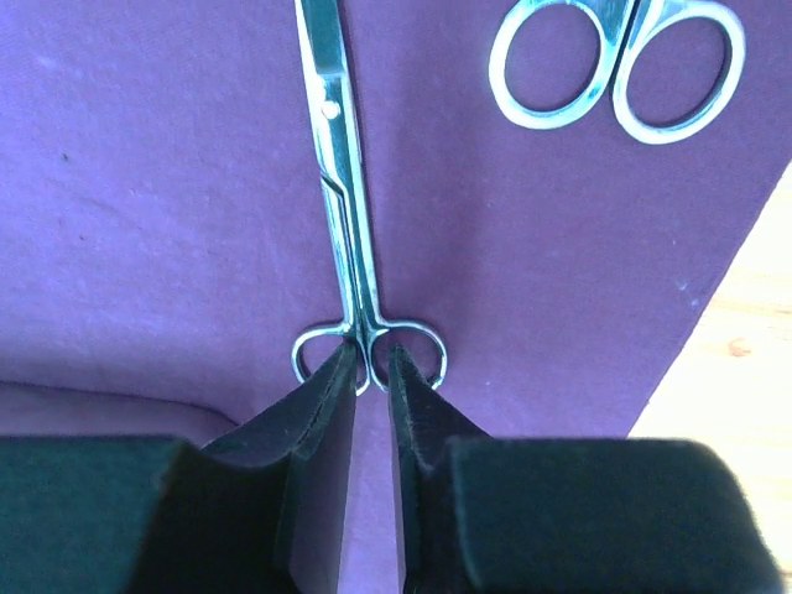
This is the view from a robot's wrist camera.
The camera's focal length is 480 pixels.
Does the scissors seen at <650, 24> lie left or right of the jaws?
Going by the photo, right.

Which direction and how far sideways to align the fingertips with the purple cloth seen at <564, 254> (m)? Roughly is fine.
0.05 meters right, approximately.

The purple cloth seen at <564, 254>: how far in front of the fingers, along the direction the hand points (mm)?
Still 11 millimeters.

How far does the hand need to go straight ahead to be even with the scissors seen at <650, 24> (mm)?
About 26 millimeters along the axis.

